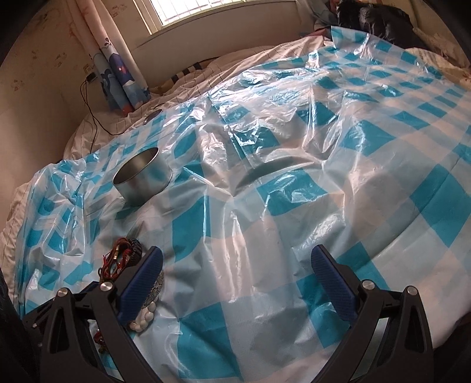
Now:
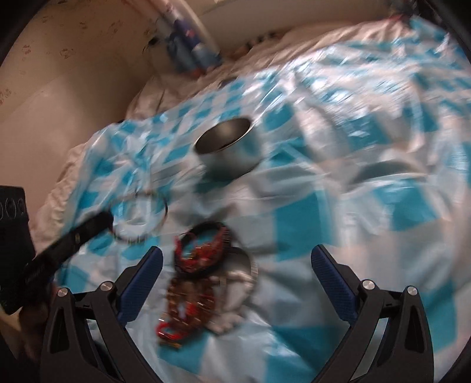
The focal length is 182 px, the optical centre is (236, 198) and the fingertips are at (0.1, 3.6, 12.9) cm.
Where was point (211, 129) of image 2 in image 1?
[128, 162]
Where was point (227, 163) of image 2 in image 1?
[139, 189]
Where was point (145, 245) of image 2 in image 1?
[82, 272]
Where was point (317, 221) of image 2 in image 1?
[201, 222]
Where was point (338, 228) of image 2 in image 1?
[221, 224]
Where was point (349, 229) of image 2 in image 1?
[229, 223]
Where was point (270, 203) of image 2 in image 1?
[169, 216]
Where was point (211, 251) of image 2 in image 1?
[127, 264]
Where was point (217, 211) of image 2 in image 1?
[132, 231]
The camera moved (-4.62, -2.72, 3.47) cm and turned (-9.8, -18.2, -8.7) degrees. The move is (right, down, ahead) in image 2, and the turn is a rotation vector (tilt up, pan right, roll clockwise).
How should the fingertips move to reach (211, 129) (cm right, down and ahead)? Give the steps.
Same point in image 1: (128, 162)
Lens distortion: too large to triangulate
Estimated depth ≈ 28.4 cm
Right of the camera ≈ -4.1 cm
Down from the camera ≈ -11.4 cm
Offset = (right, down, depth) − fingertips = (-4.1, -11.4, 28.4) − (0.1, 3.6, 12.9) = (-4.2, -15.0, 15.5) cm
Between the fingers? no
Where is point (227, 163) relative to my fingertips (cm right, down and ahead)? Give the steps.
Same point in image 1: (139, 189)
Lens distortion: too large to triangulate
Estimated depth ≈ 22.9 cm
Right of the camera = (x − centre x) × depth / focal length = (227 − 236) × 22.9 / 182 = -1.1 cm
Down from the camera = (y − centre y) × depth / focal length = (163 − 198) × 22.9 / 182 = -4.4 cm
Offset = (right, down, depth) − fingertips = (-1.1, -4.4, 22.9) − (0.1, 3.6, 12.9) = (-1.2, -8.0, 10.0) cm
Between the fingers? no
